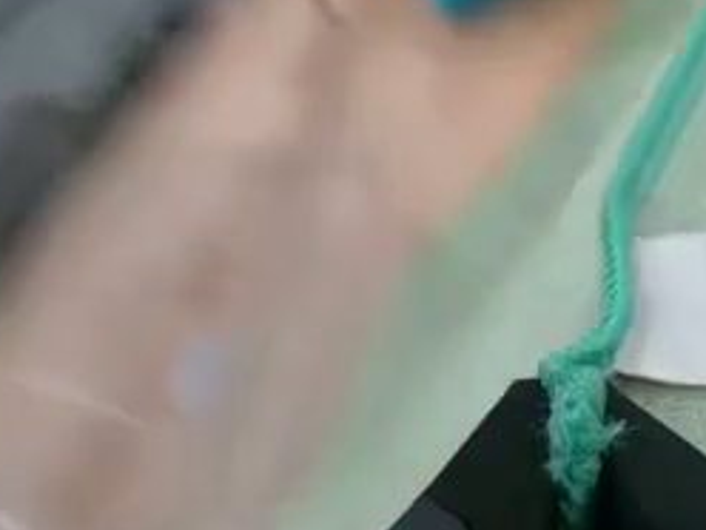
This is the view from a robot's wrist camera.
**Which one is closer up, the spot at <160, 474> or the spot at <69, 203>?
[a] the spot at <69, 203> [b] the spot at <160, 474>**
b

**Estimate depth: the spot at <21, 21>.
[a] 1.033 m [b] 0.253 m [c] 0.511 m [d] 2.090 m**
d

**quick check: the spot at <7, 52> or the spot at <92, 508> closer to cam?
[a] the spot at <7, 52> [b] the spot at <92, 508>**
b

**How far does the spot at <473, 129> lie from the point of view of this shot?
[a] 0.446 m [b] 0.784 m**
a

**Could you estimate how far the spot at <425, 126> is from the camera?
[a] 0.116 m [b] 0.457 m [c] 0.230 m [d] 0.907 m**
b

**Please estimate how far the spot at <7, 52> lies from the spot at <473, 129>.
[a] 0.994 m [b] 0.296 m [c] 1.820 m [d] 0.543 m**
c

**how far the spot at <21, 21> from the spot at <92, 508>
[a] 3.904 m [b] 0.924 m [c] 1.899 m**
c

